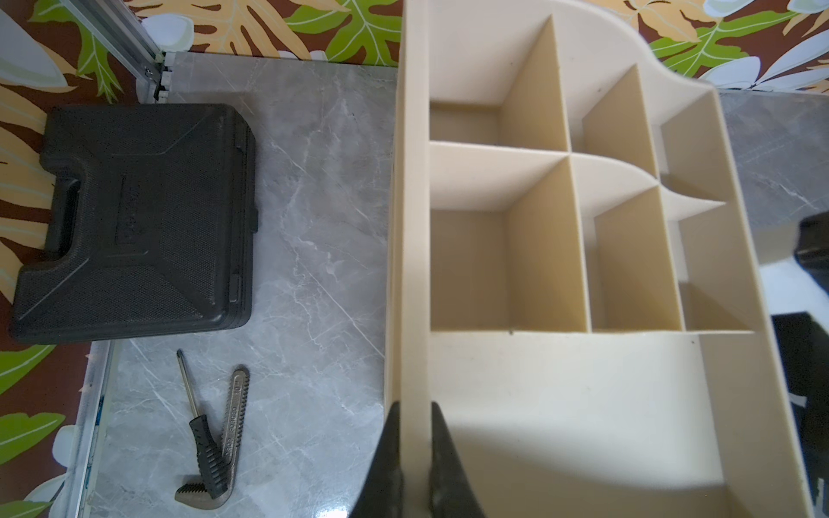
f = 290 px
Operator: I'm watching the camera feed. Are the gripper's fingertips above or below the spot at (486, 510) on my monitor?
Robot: above
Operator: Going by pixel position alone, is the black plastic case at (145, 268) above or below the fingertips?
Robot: above
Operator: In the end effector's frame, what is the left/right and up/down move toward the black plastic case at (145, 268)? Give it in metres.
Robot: left: 0.255 m, down: 0.047 m
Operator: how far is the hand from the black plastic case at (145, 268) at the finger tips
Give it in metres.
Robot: 0.316 m
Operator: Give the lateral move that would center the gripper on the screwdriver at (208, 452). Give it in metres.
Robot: left: 0.203 m
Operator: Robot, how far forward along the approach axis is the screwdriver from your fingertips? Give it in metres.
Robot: 0.114 m
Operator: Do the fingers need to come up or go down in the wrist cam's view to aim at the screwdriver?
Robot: down
